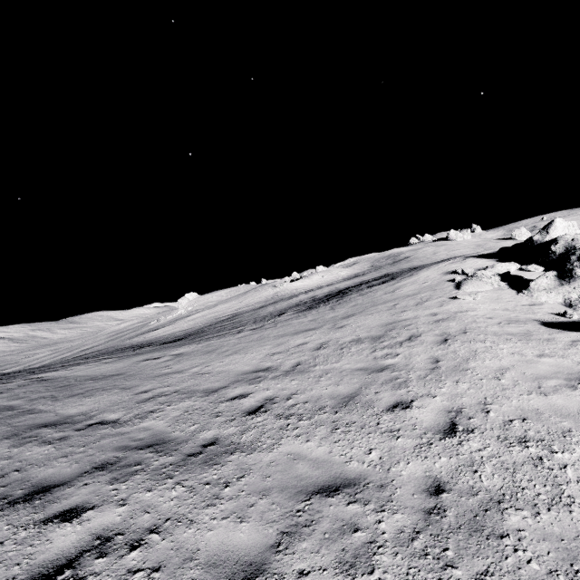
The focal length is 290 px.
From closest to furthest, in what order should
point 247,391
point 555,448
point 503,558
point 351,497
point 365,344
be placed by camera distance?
point 503,558, point 351,497, point 555,448, point 247,391, point 365,344

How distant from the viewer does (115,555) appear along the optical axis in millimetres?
3512

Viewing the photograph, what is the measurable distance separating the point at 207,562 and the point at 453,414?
454 cm

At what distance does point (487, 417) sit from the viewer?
514 centimetres

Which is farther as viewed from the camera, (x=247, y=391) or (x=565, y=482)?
(x=247, y=391)

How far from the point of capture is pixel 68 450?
6.36m

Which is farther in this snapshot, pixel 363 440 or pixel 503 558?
pixel 363 440

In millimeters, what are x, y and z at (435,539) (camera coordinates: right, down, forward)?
(1619, 2780, 3229)

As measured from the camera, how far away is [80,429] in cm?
756

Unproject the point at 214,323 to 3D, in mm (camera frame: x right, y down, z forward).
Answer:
(-8888, 3885, 34062)

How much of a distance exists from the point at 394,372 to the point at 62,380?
16052 millimetres

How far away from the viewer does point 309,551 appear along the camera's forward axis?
3.27 metres

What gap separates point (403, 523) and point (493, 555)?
2.91ft

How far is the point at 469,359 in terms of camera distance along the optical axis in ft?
23.8

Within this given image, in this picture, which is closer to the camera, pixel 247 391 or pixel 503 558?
pixel 503 558

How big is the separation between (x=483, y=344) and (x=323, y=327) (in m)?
6.48

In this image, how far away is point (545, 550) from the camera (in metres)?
2.98

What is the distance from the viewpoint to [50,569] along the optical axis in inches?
134

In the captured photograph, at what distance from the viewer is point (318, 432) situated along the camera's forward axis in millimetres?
5609

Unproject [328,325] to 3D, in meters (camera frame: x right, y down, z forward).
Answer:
(1.76, 1.64, 13.25)

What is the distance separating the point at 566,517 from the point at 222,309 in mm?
45053

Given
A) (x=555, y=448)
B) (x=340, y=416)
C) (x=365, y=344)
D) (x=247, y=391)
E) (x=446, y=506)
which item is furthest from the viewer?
(x=365, y=344)

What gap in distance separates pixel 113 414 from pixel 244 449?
497 cm
